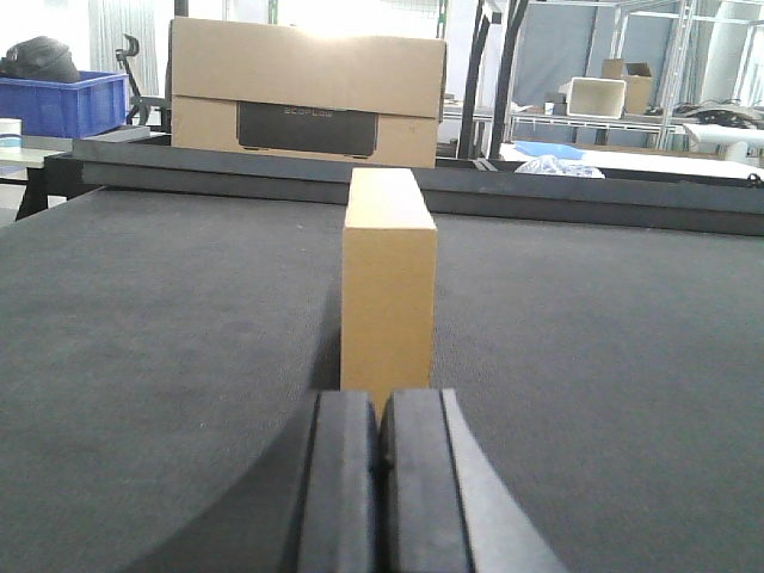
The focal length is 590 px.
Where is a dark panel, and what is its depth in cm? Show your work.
Location: (307, 131)
Edges: (237, 124), (377, 135)
Size in pixels = √((377 − 237)² + (135 − 124)²) = 140 px
Real size ≈ 23.9 cm
Distance = focal length × real size ÷ size in pixels = 590 × 23.9 ÷ 140 = 100.7 cm
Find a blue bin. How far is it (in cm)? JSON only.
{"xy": [60, 100], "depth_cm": 160.9}
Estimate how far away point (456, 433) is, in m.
0.102
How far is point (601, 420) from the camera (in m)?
0.444
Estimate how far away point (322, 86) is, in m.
1.002
